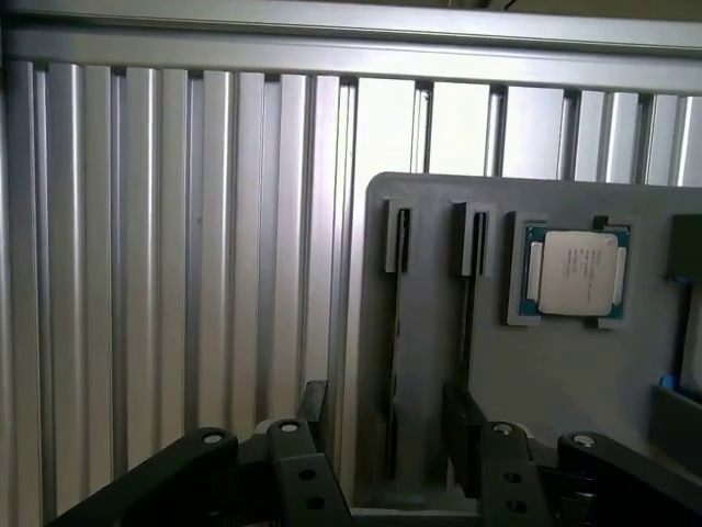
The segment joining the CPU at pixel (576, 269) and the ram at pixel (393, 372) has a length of 10.6 cm.
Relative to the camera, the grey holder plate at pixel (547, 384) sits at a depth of 23.2 cm.
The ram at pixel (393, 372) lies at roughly 22.7 cm from the camera.
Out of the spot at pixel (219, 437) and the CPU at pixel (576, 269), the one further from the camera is the CPU at pixel (576, 269).
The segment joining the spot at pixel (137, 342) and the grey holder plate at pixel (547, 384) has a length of 22.5 cm.
